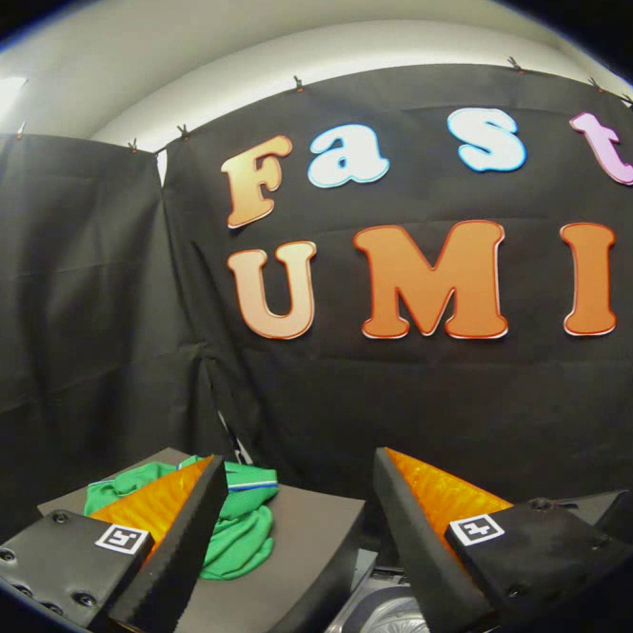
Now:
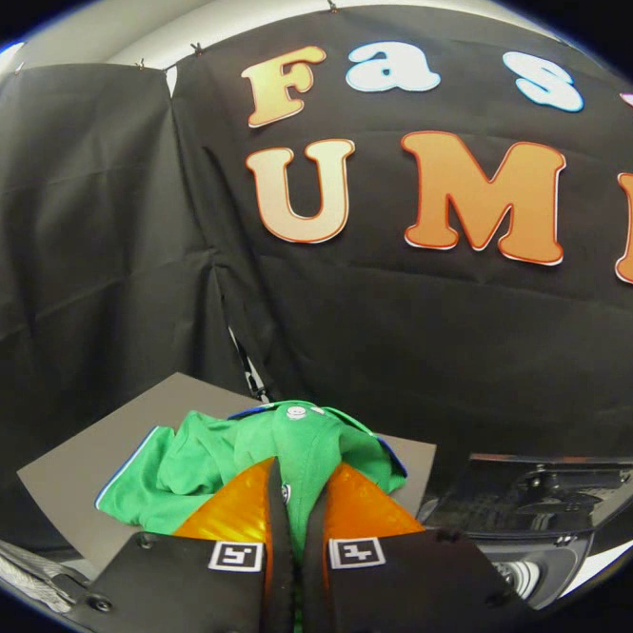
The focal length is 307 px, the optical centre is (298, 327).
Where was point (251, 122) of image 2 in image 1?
[230, 222]
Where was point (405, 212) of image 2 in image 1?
[362, 307]
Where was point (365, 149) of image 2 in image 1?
[324, 250]
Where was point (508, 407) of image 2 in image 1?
[477, 468]
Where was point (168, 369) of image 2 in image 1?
[162, 445]
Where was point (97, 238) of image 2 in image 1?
[100, 328]
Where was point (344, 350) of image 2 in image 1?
[320, 429]
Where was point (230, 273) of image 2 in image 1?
[218, 364]
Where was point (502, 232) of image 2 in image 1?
[447, 315]
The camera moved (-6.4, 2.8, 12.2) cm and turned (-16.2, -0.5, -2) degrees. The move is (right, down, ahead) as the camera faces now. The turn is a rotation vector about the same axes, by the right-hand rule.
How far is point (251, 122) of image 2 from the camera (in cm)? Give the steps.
In image 1: (230, 222)
Lens distortion: too large to triangulate
Depth ≈ 65.9 cm
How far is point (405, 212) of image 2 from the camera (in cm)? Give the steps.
In image 1: (362, 307)
Lens distortion: too large to triangulate
Depth ≈ 63.0 cm
